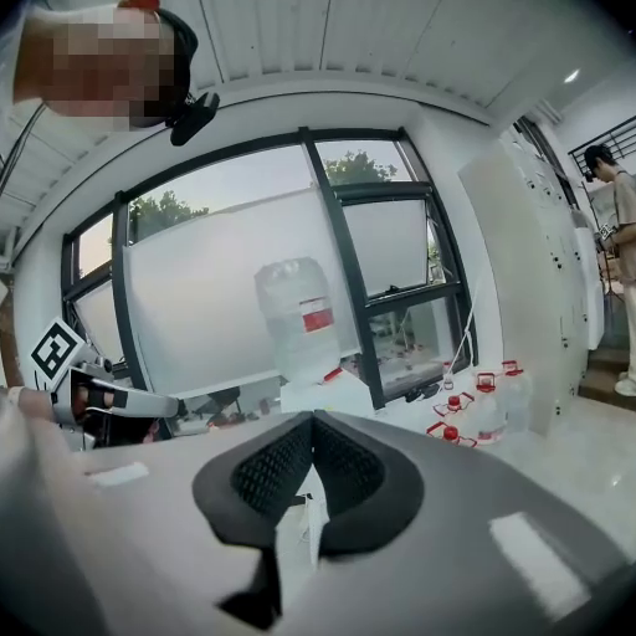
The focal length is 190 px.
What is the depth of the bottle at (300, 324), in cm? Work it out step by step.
Physical size ≈ 42.5 cm
Endpoints: (284, 260), (315, 383)
Size in the image = √((315 - 284)² + (383 - 260)²) = 127 px
Depth = focal length × physical size / size in the image = 190 × 42.5 / 127 = 63.6 cm
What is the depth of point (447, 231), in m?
1.248
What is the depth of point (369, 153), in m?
1.314
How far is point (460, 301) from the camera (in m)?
1.301
